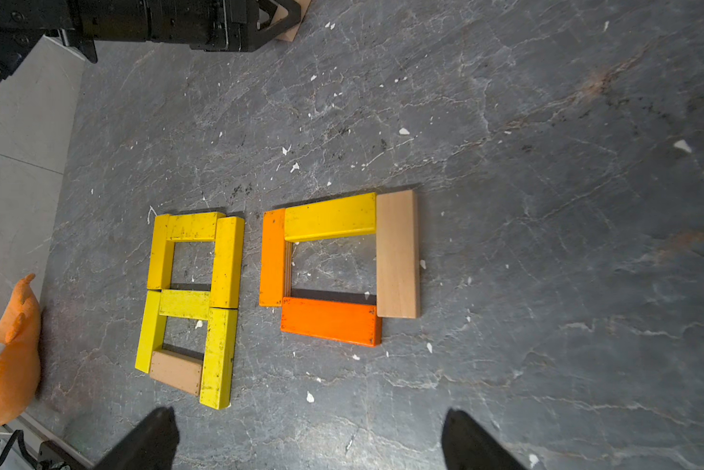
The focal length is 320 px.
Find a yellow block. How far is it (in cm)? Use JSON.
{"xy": [344, 217], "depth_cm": 27.2}
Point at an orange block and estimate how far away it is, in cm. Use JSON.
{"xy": [331, 320], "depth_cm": 26.4}
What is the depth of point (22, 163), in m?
0.648
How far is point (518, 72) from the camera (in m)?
0.230
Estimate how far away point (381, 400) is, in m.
0.245
